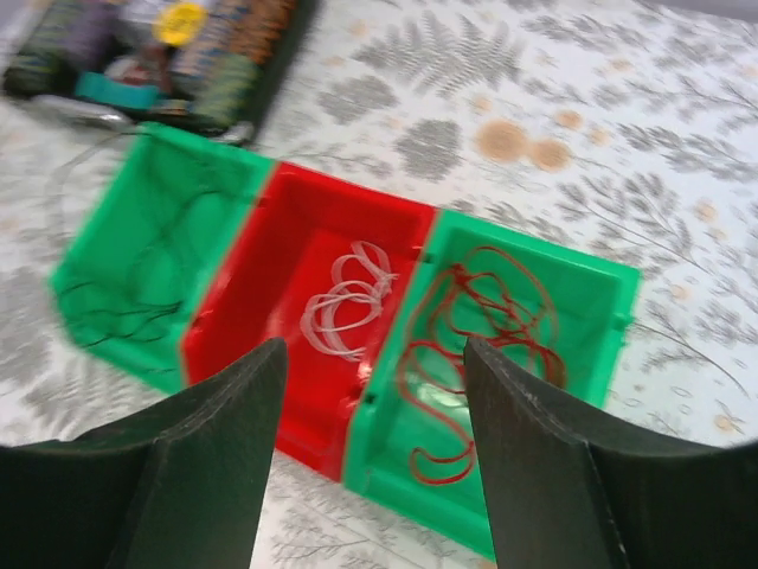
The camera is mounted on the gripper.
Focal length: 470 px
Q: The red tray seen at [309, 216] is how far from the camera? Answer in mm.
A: That's 365 mm.
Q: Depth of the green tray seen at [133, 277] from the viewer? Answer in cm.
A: The green tray seen at [133, 277] sits about 37.9 cm away.
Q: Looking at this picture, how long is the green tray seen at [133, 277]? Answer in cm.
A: Somewhere around 17.6 cm.
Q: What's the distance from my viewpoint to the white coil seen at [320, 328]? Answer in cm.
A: The camera is 35.5 cm from the white coil seen at [320, 328].
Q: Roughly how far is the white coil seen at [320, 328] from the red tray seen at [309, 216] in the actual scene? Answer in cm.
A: Somewhere around 8.8 cm.
